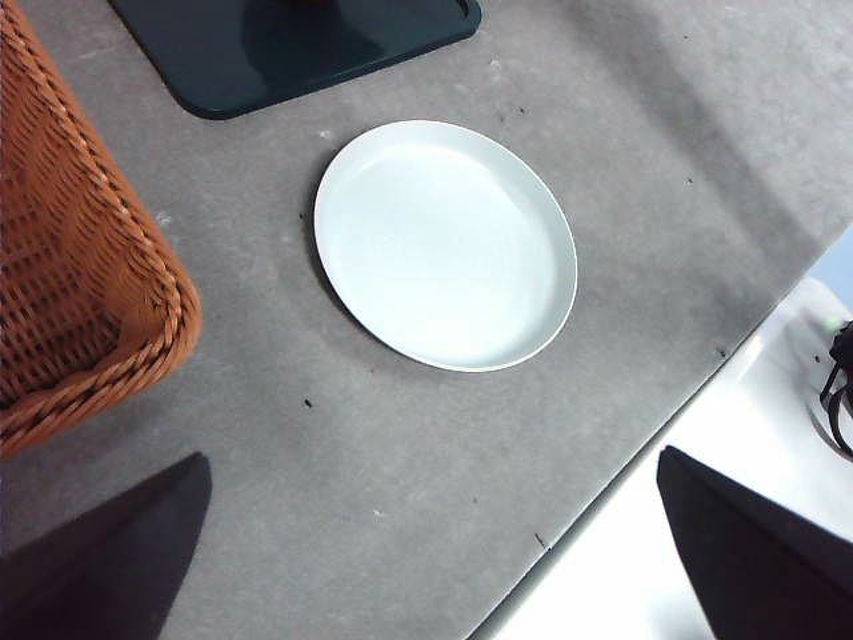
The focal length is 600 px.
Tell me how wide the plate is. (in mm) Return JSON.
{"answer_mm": 189}

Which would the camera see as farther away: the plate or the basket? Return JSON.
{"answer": "plate"}

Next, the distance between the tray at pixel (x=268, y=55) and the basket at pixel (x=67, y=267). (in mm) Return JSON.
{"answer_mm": 202}

